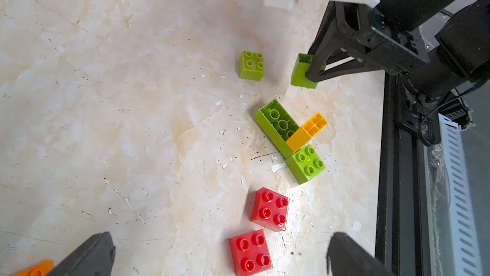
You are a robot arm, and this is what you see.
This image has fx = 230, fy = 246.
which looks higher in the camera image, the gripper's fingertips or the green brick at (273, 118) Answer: the green brick at (273, 118)
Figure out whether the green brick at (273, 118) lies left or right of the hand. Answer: right
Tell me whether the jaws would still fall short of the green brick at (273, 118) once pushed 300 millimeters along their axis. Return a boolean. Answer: false
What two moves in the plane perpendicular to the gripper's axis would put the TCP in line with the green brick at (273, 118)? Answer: right by 70 millimeters; down by 47 millimeters
